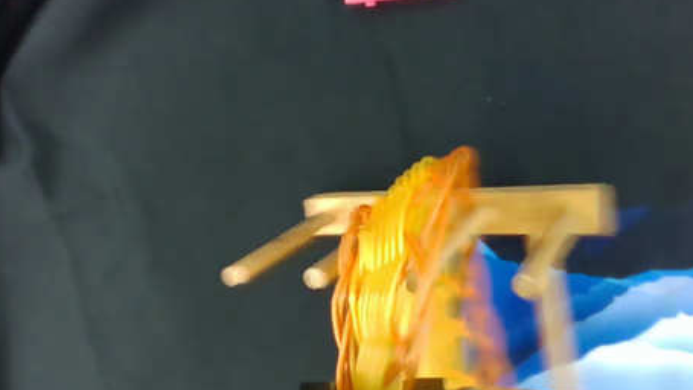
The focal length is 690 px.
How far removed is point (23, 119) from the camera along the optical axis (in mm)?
425

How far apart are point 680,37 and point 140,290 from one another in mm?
341

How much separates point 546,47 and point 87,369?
356 mm

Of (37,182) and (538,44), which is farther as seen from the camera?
(37,182)

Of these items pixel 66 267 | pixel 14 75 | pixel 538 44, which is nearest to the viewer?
pixel 538 44

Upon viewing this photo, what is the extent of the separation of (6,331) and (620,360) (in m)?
0.393

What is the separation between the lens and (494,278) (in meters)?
0.382

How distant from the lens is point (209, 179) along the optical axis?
41.1 cm

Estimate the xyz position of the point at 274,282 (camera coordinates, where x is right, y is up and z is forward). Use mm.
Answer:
(-43, -53, 418)

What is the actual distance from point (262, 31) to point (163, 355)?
0.218m

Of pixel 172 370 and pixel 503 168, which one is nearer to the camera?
pixel 503 168

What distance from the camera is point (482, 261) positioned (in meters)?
0.382

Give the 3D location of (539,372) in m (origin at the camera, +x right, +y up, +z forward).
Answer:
(0.111, -0.102, 0.389)

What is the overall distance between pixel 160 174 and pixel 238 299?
0.292 ft

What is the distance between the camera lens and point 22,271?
457 mm

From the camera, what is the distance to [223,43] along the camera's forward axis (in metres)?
0.389

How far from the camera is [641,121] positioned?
1.126 ft

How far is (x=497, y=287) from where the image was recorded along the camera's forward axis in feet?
1.258

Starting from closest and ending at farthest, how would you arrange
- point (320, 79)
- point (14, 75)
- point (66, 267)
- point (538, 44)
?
1. point (538, 44)
2. point (320, 79)
3. point (14, 75)
4. point (66, 267)

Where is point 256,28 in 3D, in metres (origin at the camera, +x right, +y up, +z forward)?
(-0.049, 0.091, 0.382)

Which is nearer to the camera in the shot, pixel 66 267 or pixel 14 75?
pixel 14 75

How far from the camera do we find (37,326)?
46.8 cm

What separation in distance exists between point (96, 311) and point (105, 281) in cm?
2.4
